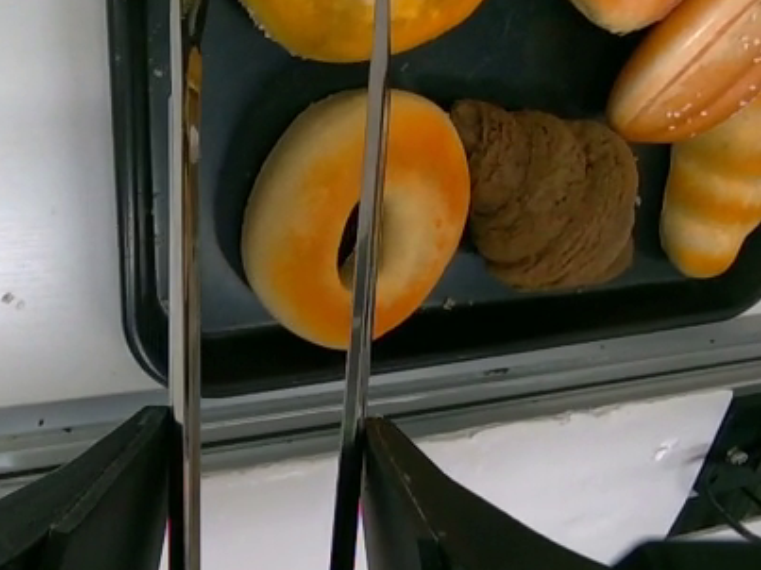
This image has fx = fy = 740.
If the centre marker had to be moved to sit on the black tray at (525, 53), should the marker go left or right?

right

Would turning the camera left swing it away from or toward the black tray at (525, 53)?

away from

